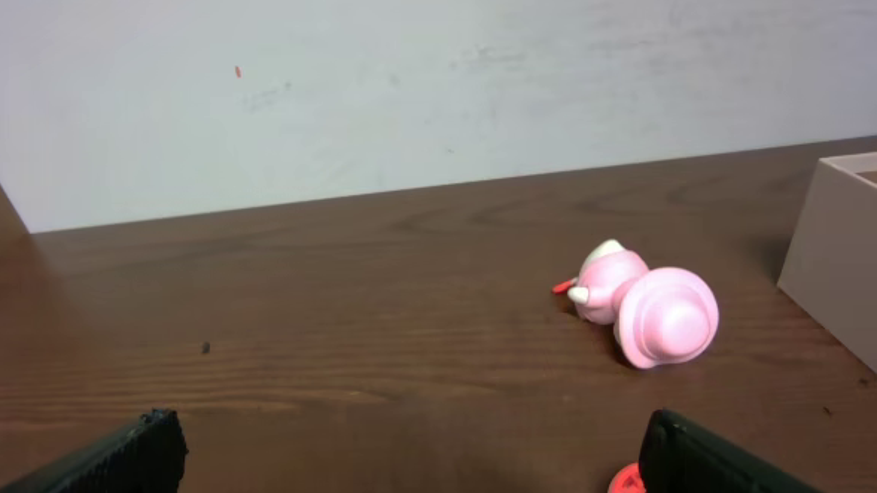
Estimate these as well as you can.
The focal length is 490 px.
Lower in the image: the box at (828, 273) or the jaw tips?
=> the jaw tips
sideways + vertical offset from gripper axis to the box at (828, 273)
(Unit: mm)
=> right 289mm and down 76mm
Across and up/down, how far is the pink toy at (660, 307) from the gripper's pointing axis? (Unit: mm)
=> right 157mm and down 80mm
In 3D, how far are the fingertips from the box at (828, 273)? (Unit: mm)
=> 372mm
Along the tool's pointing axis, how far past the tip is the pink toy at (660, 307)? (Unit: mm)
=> 182mm
